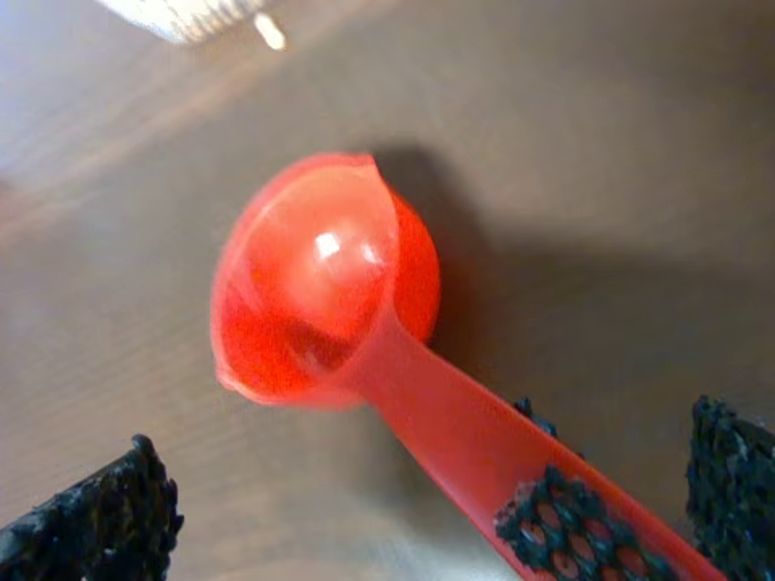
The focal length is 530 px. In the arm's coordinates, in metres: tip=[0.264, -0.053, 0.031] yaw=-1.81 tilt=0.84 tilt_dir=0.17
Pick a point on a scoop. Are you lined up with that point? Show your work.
Scoop: at (325, 291)
Going straight down, the gripper lands at: (483, 475)
Offset right in the picture ≈ -0.040 m
Offset up in the picture ≈ 0.050 m
Picture right, in the arm's axes = (cos(yaw), sin(yaw)) = (cos(-1.81), sin(-1.81)) = (-0.237, -0.972)
Picture up, in the arm's axes = (-sin(yaw), cos(yaw)) = (0.972, -0.237)
Move = offset right * picture right + offset up * picture up = -0.040 * (-0.237, -0.972) + 0.050 * (0.972, -0.237) = (0.058, 0.027) m
Target = tip + move = (0.264, -0.053) + (0.058, 0.027) = (0.322, -0.026) m
Length of the move = sqrt(0.058^2 + 0.027^2) = 0.064 m
Lined up (within 0.02 m)? 0.064 >= 0.02, so no
